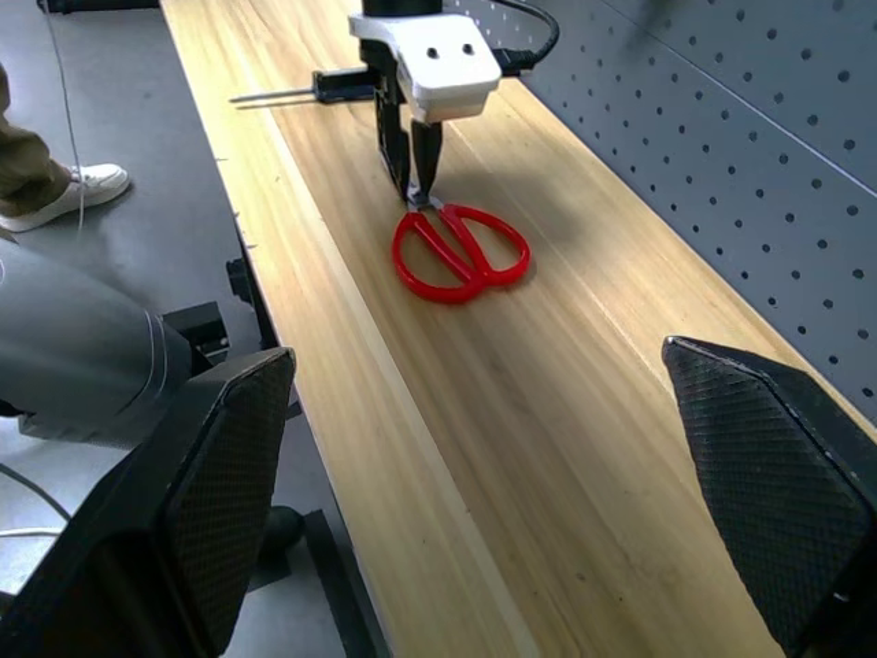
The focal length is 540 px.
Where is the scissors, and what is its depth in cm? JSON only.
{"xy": [476, 274], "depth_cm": 33.6}
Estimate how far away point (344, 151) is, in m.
0.410
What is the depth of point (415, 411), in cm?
27.7
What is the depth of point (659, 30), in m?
0.361
